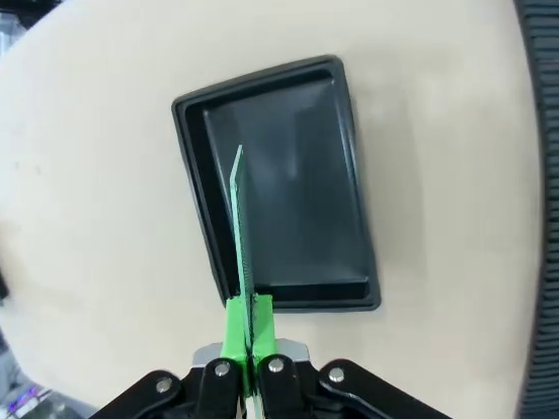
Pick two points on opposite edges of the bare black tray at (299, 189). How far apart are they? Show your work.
Actual size ~ 18.6 cm
Edges: (255, 73), (302, 310)
Size in pixels = sqrt((302 - 255)**2 + (310 - 73)**2) = 242 px
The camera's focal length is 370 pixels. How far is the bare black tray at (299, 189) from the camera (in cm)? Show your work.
Depth = focal length * actual size / size in pixels = 370 * 18.6 / 242 = 28.4 cm
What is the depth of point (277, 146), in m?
0.285
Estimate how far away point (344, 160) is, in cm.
26.8
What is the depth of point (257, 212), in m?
0.309
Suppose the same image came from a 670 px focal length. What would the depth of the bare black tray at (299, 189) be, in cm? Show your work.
Depth = focal length * actual size / size in pixels = 670 * 18.6 / 242 = 51.5 cm
